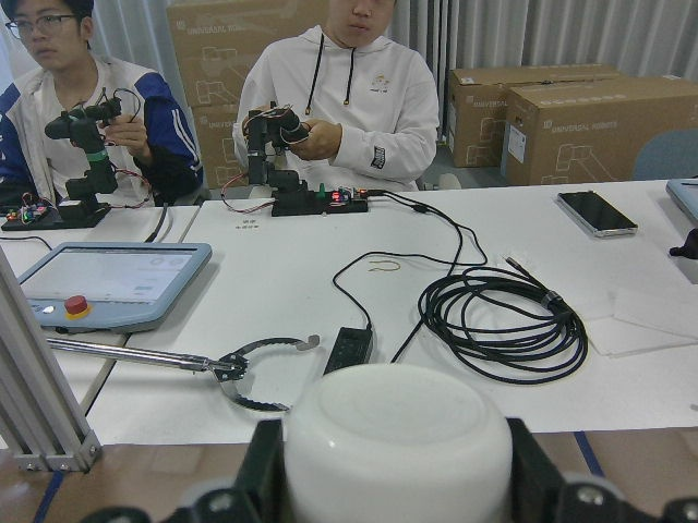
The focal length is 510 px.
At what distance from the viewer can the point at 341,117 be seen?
130.3 centimetres

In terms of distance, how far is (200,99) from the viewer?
2701 millimetres

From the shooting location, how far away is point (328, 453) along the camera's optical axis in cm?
11.5

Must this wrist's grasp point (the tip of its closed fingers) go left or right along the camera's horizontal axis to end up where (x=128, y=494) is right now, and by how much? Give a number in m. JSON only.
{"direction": "left", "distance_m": 0.206}

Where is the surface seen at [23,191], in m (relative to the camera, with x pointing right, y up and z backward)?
(-0.862, 0.185, -1.328)

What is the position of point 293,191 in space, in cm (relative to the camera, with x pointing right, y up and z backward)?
(-11.6, 14.3, -102.6)

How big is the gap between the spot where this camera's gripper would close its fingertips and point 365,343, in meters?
0.500

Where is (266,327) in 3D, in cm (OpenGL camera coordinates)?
(-12.3, -9.6, -73.9)

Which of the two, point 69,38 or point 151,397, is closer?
point 151,397

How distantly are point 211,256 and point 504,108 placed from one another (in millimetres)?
2316

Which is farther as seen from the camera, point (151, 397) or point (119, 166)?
point (119, 166)

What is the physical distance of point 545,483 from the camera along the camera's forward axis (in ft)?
0.383

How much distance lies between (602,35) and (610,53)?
0.125 metres

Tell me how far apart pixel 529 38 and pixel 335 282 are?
9.023 ft

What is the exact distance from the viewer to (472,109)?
278.6 centimetres

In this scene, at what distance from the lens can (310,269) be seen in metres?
0.860

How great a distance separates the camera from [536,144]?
2421 mm

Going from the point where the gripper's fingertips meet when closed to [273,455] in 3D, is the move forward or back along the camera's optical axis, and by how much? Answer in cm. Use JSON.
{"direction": "back", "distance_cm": 2.8}

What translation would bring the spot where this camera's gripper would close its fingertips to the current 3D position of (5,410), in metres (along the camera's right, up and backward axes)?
(-0.299, -0.066, -0.259)

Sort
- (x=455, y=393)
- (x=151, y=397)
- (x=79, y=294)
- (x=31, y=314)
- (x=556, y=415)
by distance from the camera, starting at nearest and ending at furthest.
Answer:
(x=455, y=393) < (x=31, y=314) < (x=556, y=415) < (x=151, y=397) < (x=79, y=294)

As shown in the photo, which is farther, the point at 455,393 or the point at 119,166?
the point at 119,166

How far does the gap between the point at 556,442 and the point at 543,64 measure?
3.059 metres

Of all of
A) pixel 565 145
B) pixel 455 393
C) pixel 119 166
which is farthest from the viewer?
pixel 565 145

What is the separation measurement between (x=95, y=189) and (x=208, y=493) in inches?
41.73

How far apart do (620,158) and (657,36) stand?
40.76 inches

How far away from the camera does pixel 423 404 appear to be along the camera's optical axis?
13.3 cm

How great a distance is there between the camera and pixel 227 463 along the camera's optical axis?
1.515 ft
